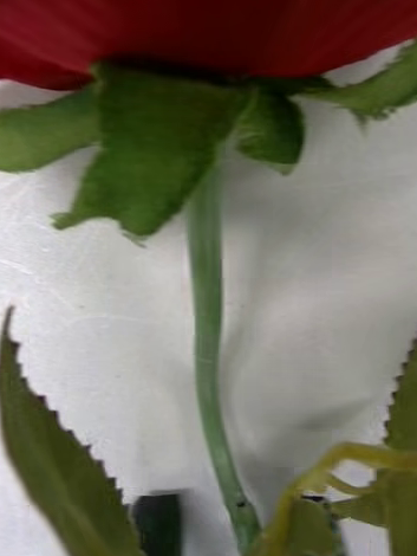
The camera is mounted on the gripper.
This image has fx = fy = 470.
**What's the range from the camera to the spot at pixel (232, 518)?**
Estimated at 10.1 centimetres.

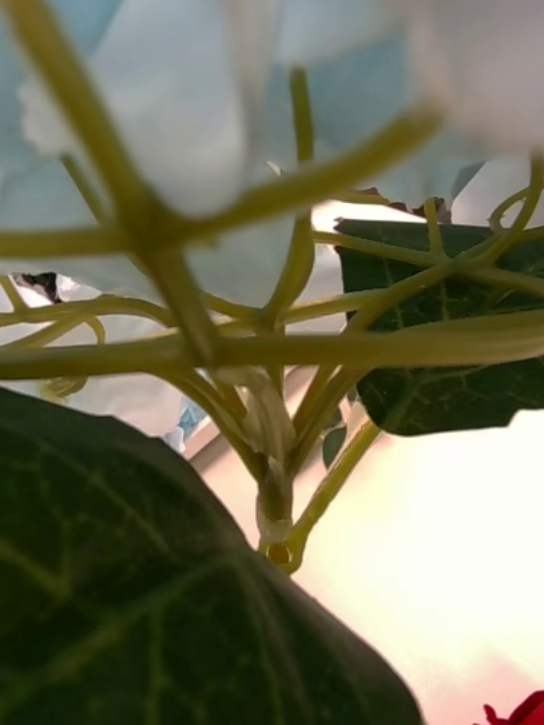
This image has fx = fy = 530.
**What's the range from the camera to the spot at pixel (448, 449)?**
Estimated at 43.4 centimetres.

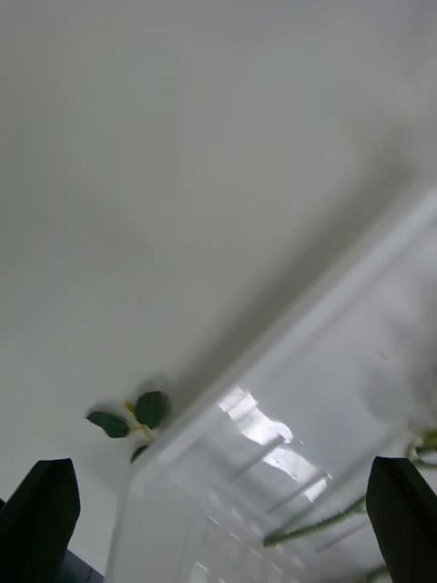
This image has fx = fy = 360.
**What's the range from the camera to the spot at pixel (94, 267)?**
Estimated at 28.1 centimetres.

